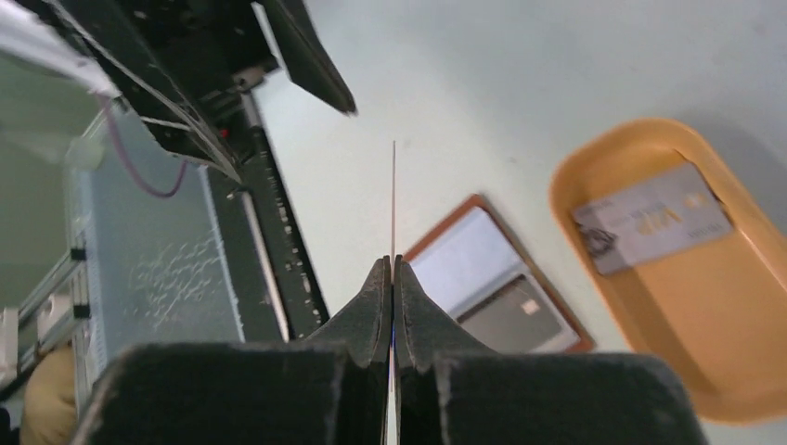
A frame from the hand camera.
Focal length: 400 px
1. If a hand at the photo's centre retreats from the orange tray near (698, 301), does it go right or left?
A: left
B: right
A: left
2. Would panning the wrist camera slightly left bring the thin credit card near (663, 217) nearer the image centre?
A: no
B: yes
A: no
